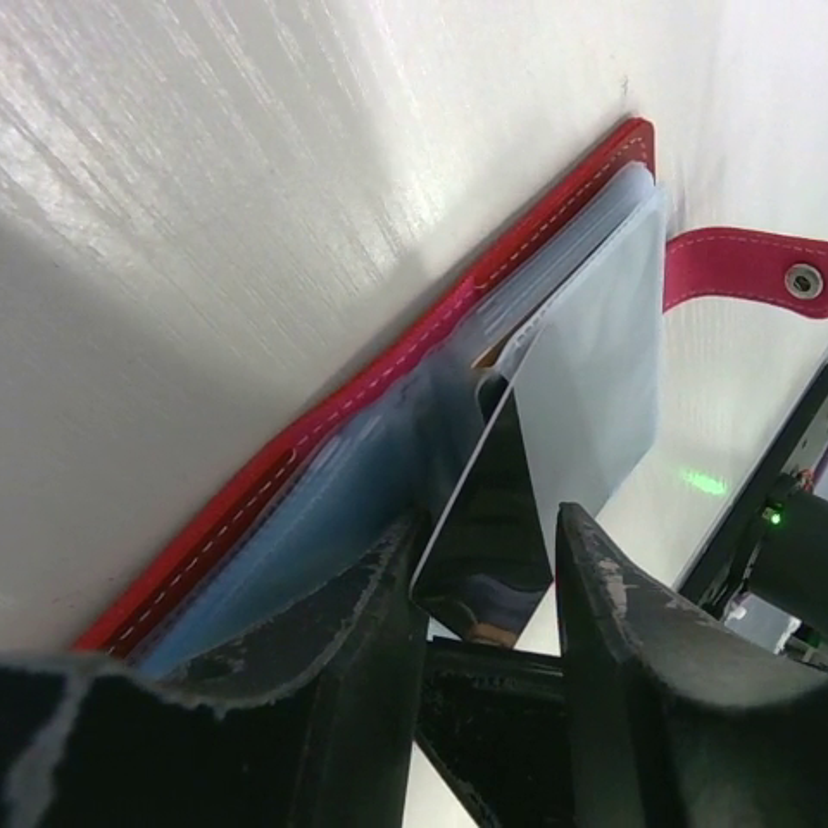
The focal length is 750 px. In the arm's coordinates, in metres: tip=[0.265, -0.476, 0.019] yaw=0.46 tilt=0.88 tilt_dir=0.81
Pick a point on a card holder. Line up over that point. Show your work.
Card holder: at (723, 263)
Going straight down, the gripper lands at: (485, 509)
Error right in the picture ≈ 0.091 m
Error up in the picture ≈ 0.023 m
Picture right, in the arm's axes = (cos(yaw), sin(yaw)) = (cos(0.46), sin(0.46)) = (0.896, 0.444)
Picture up, in the arm's axes = (-sin(yaw), cos(yaw)) = (-0.444, 0.896)
Move = error right · picture right + error up · picture up = 0.091 · (0.896, 0.444) + 0.023 · (-0.444, 0.896) = (0.071, 0.061) m
New position = tip + move = (0.265, -0.476) + (0.071, 0.061) = (0.336, -0.415) m
Distance to move = √(0.071² + 0.061²) = 0.094 m
Lined up before moving (within 0.02 m)? 0.094 ≥ 0.02, so no
